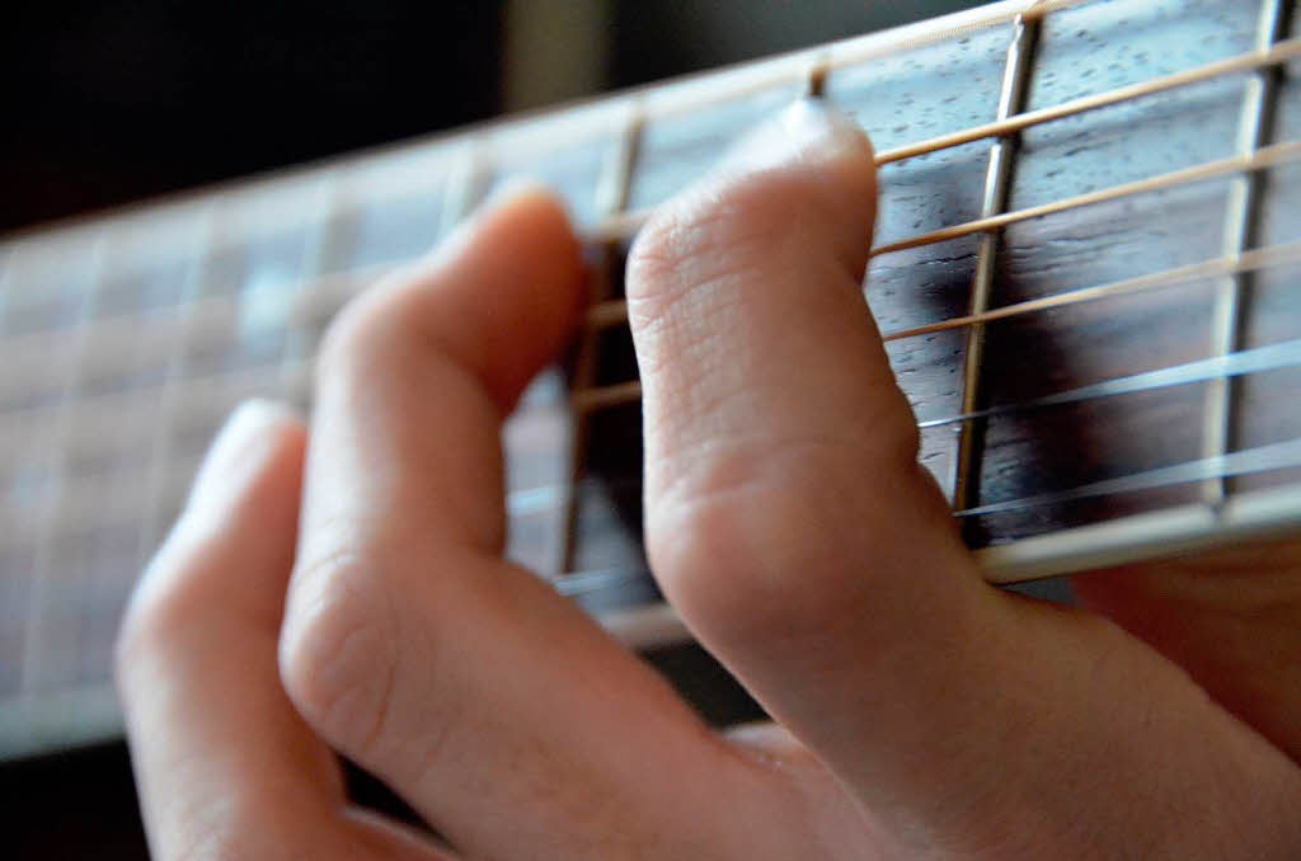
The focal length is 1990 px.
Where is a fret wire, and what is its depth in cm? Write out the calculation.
Pixel: (990, 257)
Opposite edges: (956, 506), (1022, 18)
Size in pixels = √((1022 - 956)² + (506 - 18)²) = 492 px
True size ≈ 4.1 cm
Distance = focal length × true size / size in pixels = 1990 × 4.1 / 492 = 16.6 cm
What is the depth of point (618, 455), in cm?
21.0
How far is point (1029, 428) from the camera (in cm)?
16.4
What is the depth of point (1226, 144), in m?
0.16
